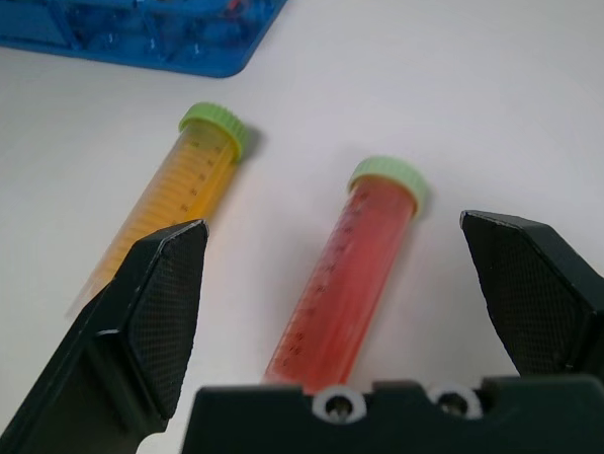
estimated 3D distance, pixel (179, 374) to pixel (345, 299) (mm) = 86
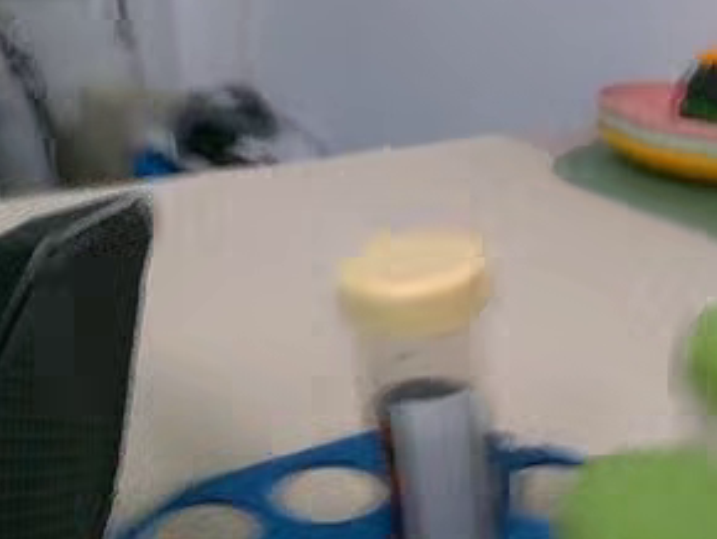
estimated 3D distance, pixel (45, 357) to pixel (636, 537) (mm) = 92
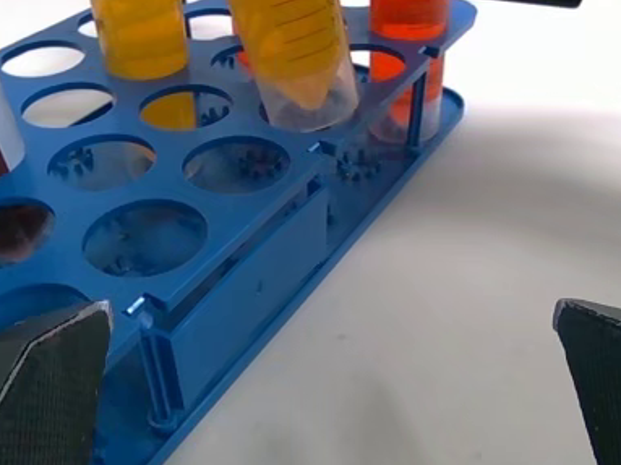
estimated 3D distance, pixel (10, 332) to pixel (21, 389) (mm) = 12
